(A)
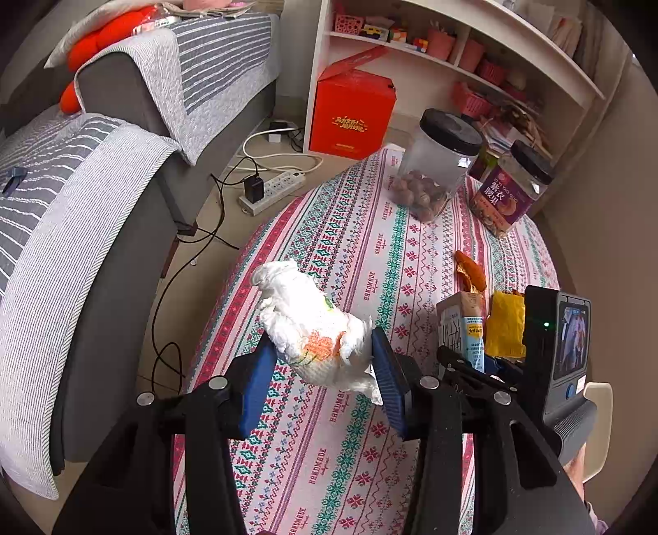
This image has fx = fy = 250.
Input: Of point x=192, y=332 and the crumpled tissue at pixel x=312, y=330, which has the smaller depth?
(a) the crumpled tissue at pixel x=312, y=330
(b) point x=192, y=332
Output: a
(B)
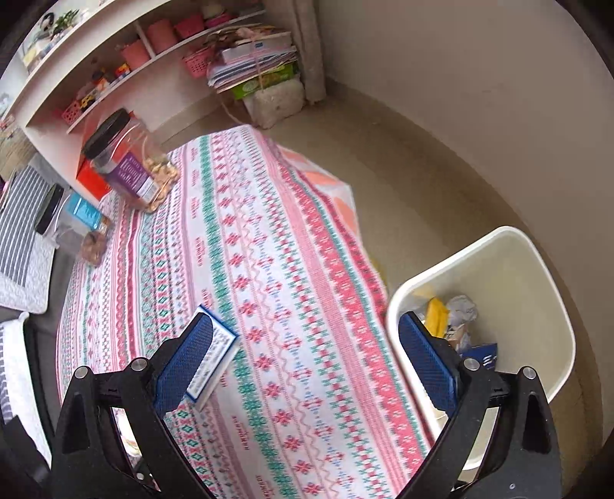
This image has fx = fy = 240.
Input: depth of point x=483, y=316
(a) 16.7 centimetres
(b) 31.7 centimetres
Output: b
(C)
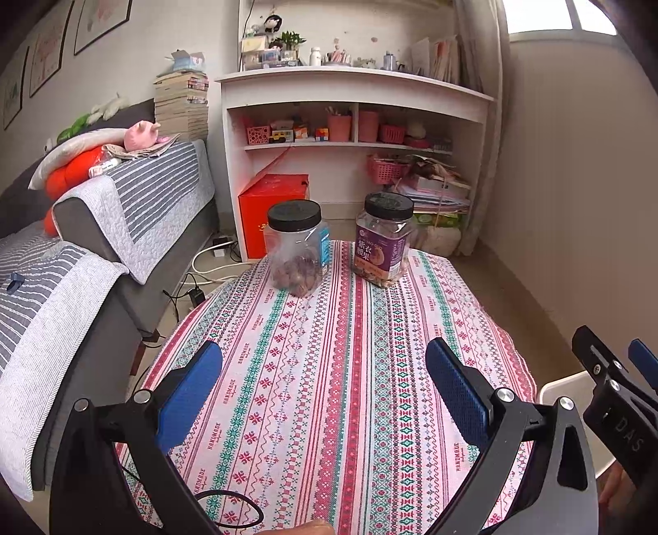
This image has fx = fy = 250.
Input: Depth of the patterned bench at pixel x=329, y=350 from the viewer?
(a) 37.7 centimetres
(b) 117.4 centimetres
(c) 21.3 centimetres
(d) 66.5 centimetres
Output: a
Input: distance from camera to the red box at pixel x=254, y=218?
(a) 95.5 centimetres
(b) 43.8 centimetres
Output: a
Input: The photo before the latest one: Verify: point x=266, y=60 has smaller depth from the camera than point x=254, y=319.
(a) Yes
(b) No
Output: b
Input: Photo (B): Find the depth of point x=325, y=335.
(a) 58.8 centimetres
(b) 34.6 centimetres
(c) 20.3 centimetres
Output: c
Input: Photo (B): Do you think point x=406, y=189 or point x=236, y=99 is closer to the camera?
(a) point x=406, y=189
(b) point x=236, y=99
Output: a
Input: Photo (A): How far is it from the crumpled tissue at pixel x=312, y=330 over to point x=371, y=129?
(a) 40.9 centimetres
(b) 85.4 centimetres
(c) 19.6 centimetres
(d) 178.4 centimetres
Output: b
